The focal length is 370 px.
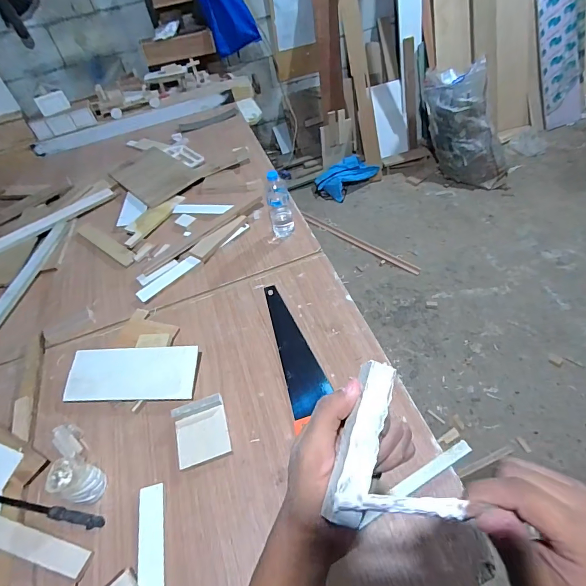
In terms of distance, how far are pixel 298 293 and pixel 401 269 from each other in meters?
1.129

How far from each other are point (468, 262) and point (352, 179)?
0.939 meters

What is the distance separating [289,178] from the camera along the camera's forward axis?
267.4 centimetres

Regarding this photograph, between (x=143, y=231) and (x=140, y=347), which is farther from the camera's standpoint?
(x=143, y=231)

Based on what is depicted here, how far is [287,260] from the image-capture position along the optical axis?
1095 mm

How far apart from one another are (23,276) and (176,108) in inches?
42.15

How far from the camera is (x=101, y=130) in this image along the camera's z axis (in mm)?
1761

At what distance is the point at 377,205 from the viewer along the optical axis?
234.2 cm

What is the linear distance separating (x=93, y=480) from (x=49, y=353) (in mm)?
404

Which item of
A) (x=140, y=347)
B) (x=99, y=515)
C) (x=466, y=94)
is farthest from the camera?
(x=466, y=94)

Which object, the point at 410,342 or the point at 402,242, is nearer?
the point at 410,342

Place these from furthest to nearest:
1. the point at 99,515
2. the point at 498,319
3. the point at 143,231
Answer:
1. the point at 498,319
2. the point at 143,231
3. the point at 99,515

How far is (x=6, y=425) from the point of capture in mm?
879

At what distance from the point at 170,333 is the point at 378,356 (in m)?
0.524

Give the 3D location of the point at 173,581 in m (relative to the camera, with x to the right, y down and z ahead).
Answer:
(-0.202, 0.488, 0.659)

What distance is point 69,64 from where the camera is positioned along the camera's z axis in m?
2.076

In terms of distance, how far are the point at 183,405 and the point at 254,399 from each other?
0.152 metres

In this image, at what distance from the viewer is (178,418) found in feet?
2.632

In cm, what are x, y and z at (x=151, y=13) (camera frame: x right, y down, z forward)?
(-75.3, -148.8, 195.8)

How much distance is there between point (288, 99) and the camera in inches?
101.27

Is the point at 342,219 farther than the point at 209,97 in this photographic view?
Yes

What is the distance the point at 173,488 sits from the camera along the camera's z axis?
750 millimetres

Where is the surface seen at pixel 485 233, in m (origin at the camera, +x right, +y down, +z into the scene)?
(1.091, -0.341, 2.077)
